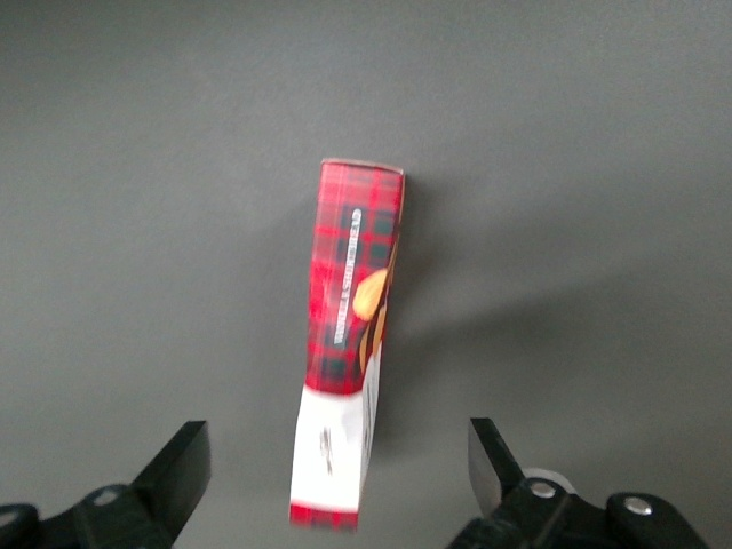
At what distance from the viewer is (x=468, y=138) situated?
0.307 meters

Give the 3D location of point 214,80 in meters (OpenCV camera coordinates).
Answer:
(-0.109, -0.141, 0.311)

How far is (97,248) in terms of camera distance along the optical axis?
13.43 inches

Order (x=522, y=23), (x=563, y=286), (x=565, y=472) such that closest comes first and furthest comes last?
(x=522, y=23) → (x=563, y=286) → (x=565, y=472)

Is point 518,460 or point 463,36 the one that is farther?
point 518,460

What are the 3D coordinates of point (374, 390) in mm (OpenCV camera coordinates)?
(4, 79, 317)

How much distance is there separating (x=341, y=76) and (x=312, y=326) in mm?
181

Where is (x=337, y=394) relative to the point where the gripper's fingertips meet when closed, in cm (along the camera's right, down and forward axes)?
(-0.5, 0.8, 7.4)

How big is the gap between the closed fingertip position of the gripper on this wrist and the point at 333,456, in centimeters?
9.6

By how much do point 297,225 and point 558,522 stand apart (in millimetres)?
268

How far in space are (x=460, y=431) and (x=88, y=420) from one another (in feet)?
1.015

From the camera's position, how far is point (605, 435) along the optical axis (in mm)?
342

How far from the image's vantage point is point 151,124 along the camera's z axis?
32.0cm

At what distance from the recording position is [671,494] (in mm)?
348

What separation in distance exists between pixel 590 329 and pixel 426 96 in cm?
20.7

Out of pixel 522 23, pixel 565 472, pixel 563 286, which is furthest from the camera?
pixel 565 472

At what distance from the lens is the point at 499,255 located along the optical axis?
0.321 m

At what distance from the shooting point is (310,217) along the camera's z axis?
1.068 ft

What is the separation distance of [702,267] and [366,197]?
0.846ft

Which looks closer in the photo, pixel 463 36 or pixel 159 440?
pixel 463 36

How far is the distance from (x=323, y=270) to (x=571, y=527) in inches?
6.18

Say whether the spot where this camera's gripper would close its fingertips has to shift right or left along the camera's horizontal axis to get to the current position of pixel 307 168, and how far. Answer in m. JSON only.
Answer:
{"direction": "left", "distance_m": 0.032}

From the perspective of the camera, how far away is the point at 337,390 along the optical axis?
0.776 feet

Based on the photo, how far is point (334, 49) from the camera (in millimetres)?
302

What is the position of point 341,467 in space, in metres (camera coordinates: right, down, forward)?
(-0.016, 0.105, 0.249)

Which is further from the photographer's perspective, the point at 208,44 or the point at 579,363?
the point at 579,363

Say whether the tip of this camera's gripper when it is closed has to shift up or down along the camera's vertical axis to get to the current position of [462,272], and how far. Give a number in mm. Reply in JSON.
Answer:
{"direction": "up", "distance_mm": 58}
